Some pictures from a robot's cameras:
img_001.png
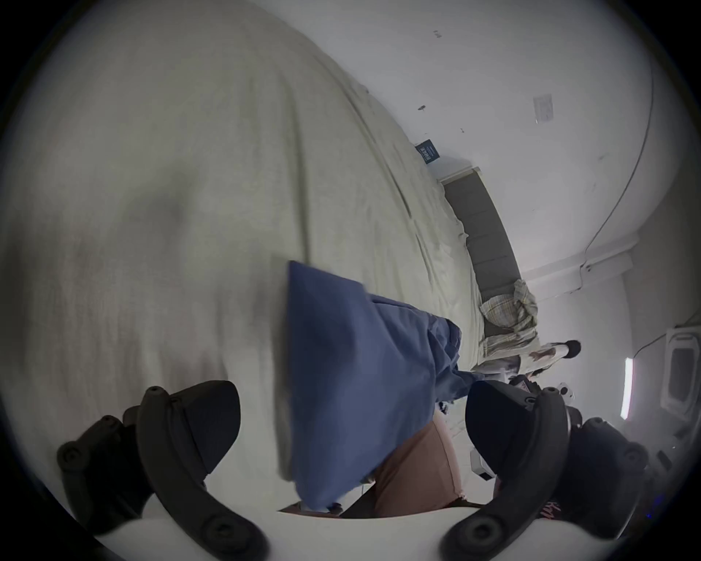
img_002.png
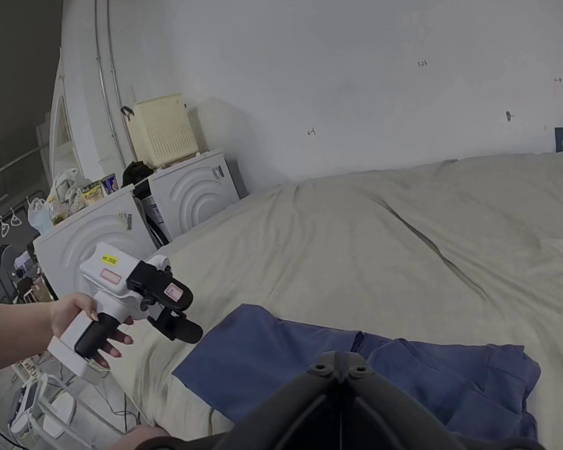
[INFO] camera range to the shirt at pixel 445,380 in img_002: 15.3 centimetres.
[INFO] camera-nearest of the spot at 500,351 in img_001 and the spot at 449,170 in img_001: The spot at 500,351 in img_001.
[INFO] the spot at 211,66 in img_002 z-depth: 152.4 centimetres.
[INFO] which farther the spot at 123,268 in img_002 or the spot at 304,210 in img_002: The spot at 304,210 in img_002.
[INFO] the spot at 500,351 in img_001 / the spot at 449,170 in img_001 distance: 120.6 centimetres.
